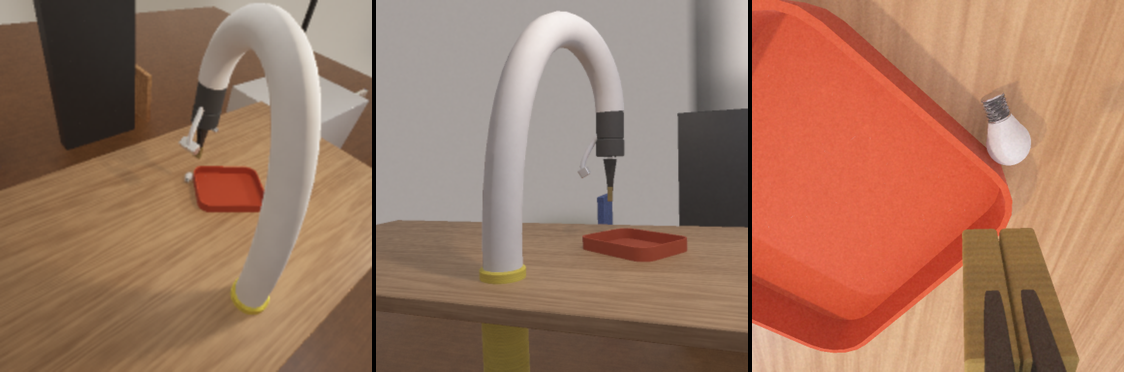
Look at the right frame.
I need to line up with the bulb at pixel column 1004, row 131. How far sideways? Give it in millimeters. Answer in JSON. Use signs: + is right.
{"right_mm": 14}
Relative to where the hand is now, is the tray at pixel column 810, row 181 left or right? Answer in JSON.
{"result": "left"}
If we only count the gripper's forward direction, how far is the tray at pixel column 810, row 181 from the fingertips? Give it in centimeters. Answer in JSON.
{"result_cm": 10.5}
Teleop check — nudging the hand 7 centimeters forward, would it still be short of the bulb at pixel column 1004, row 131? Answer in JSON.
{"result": true}
